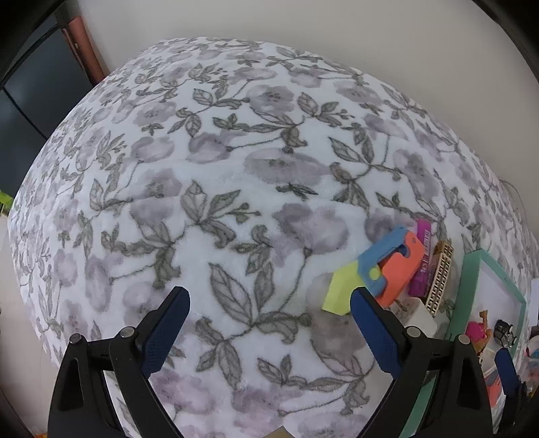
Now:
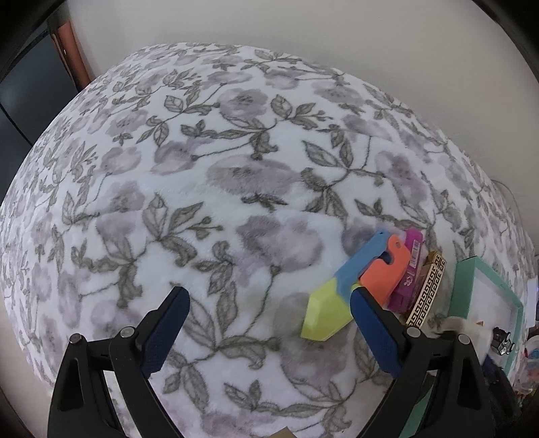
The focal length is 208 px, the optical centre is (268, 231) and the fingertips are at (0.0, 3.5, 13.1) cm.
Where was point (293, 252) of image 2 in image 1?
[323, 236]
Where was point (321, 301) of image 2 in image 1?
[345, 280]
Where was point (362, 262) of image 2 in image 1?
[382, 250]
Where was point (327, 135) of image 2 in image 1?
[350, 133]
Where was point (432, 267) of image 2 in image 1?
[442, 255]
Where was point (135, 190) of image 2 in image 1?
[171, 177]
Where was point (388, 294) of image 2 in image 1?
[407, 282]
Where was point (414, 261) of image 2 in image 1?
[426, 249]
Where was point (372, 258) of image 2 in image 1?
[391, 248]
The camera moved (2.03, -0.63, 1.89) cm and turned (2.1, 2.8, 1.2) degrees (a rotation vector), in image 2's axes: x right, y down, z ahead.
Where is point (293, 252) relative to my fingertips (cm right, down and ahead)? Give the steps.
In image 1: (323, 236)
Lens distortion: too large to triangulate
Estimated depth ≈ 16.3 cm
Right of the camera = (x − centre x) × depth / focal length = (293 − 268) × 16.3 / 208 = 2.0 cm
Down from the camera = (y − centre y) × depth / focal length = (252 − 231) × 16.3 / 208 = 1.6 cm
Offset = (right, down, depth) − fingertips = (2.0, 1.6, 16.3) − (0.0, 3.5, 13.1) = (2.0, -1.9, 3.2) cm
If I closed now, would that point be between the fingertips? no
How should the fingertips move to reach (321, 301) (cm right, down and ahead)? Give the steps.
In image 1: (345, 280)
Lens distortion: too large to triangulate
Estimated depth ≈ 13.9 cm
Right of the camera ≈ 3.8 cm
Down from the camera ≈ 5.0 cm
Offset = (right, down, depth) − fingertips = (3.8, 5.0, 13.9) − (0.0, 3.5, 13.1) = (3.8, 1.5, 0.8) cm
If I closed now, would that point be between the fingertips? maybe
